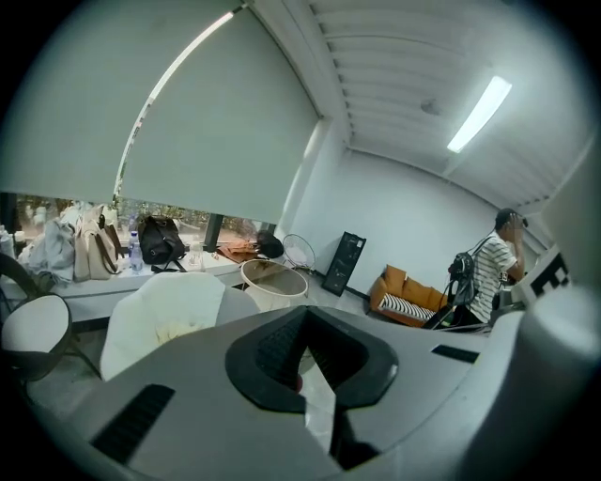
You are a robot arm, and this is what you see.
### Compute the depth of the spot at pixel (x=191, y=179) in camera coordinates. In m, please. Round it. Number only.
0.8

### Of the spot at pixel (x=363, y=115) and the spot at pixel (x=416, y=267), which has the smaller depth?
spot at pixel (x=363, y=115)

### How far from the spot at pixel (x=275, y=140) is the spot at pixel (x=191, y=179)? In m, please. Round it. Number only.
1.0

